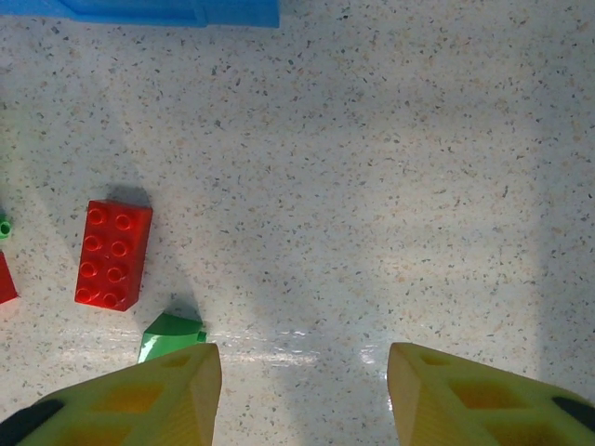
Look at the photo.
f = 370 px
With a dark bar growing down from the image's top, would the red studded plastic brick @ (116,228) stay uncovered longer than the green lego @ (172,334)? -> No.
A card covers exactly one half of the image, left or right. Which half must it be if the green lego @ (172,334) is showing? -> Right.
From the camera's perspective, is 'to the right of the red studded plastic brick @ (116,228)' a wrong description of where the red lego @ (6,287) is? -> Yes.
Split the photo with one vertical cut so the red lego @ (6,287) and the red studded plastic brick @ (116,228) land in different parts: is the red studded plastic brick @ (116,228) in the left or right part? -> Right.
